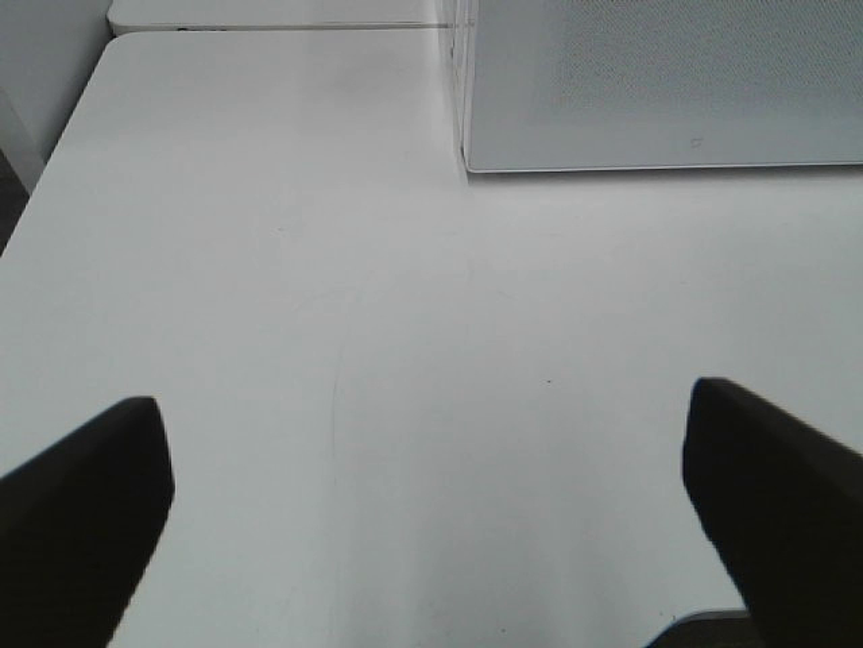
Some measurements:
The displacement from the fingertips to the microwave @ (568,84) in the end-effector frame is 10.3 cm to the right, 4.4 cm up and 38.4 cm forward.
